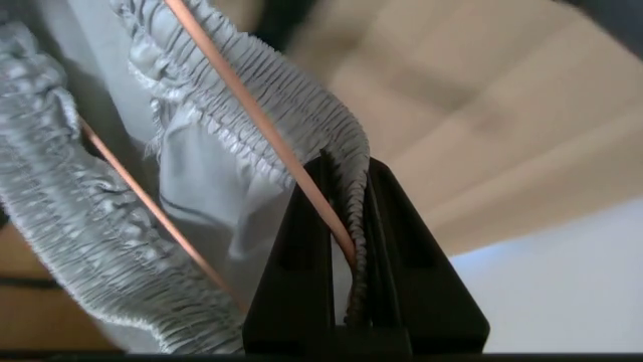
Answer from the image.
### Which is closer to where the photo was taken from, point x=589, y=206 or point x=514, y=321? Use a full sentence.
Of point x=589, y=206 and point x=514, y=321, the lower depth value goes to point x=589, y=206.

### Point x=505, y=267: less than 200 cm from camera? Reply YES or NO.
YES

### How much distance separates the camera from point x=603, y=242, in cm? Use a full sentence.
The camera sees point x=603, y=242 at a depth of 63.7 cm.

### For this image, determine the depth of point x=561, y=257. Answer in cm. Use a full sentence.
The distance between the lens and point x=561, y=257 is 69.6 cm.

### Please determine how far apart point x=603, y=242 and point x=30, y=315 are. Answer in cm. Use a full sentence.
Measured in 3D, the distance from point x=603, y=242 to point x=30, y=315 is 127.6 cm.

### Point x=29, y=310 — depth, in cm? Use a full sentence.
Along the camera's viewing axis, point x=29, y=310 is 78.2 cm out.

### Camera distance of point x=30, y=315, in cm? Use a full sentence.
The depth at point x=30, y=315 is 77.9 cm.

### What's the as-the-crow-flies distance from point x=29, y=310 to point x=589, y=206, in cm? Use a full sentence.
The segment joining point x=29, y=310 and point x=589, y=206 has a length of 125.7 cm.

